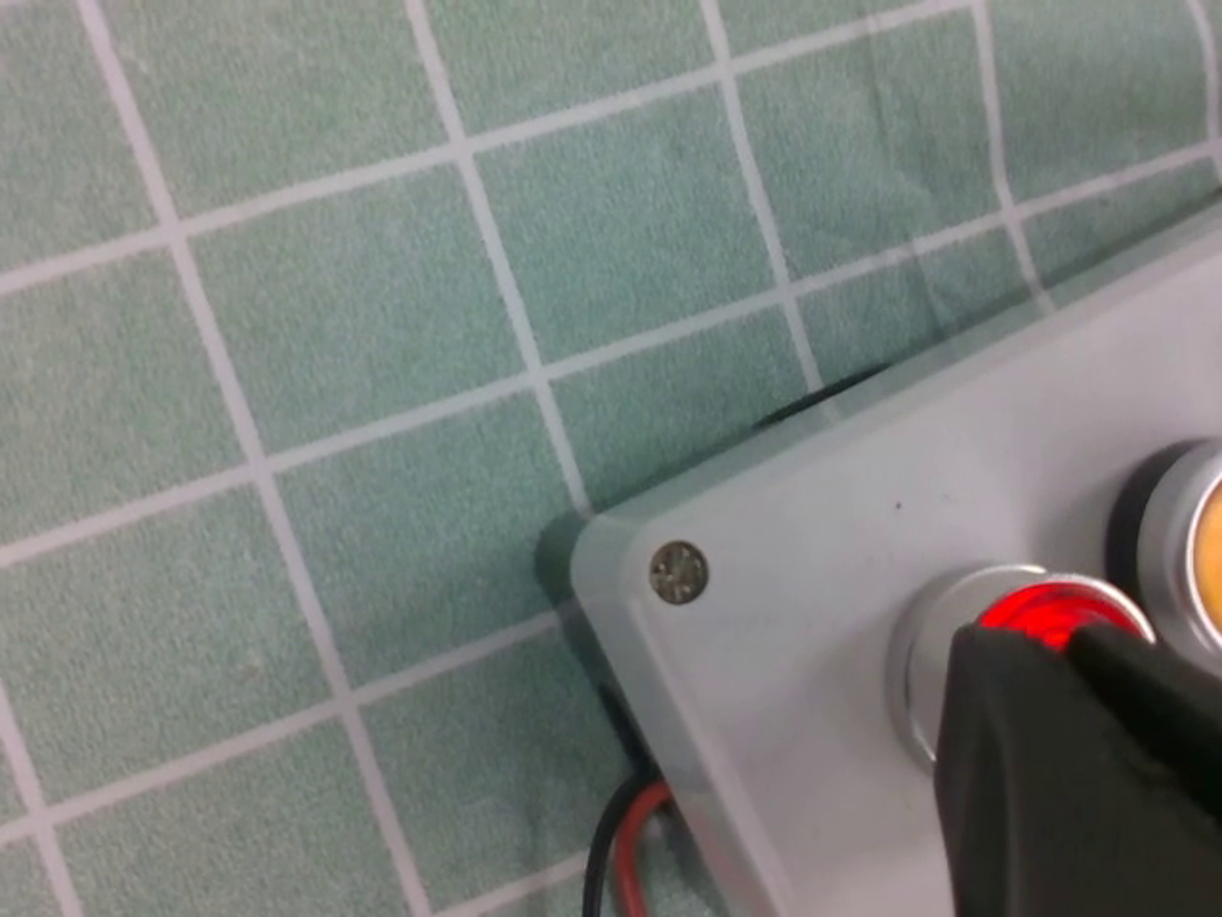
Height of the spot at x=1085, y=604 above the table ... 7 cm
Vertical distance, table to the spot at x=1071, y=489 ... 6 cm
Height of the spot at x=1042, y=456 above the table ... 6 cm
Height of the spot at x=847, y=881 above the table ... 6 cm
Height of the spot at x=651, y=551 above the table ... 6 cm
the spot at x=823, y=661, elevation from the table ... 6 cm
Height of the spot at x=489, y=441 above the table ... 0 cm
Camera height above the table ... 18 cm
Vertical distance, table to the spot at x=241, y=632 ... 0 cm
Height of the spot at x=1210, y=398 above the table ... 6 cm
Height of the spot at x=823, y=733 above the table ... 6 cm
